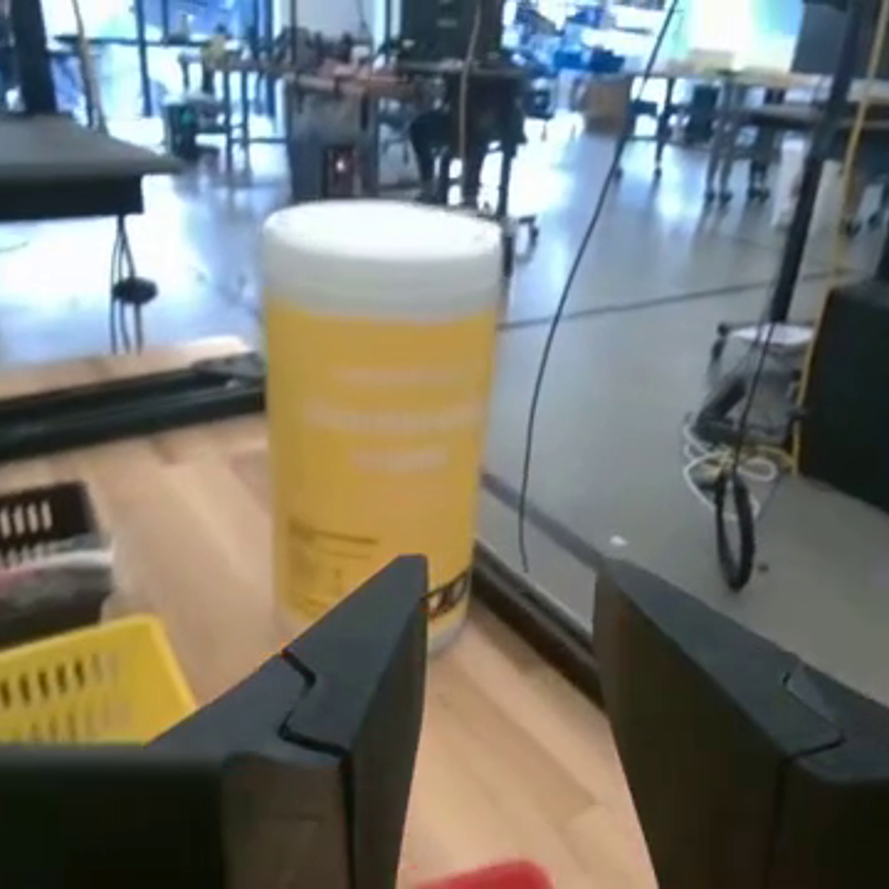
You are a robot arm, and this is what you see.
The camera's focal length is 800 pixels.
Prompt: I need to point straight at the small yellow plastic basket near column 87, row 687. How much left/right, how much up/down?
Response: 6.6 inches to the left and 6.2 inches down.

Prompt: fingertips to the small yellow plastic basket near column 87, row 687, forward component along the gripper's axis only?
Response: ~7.4 inches.

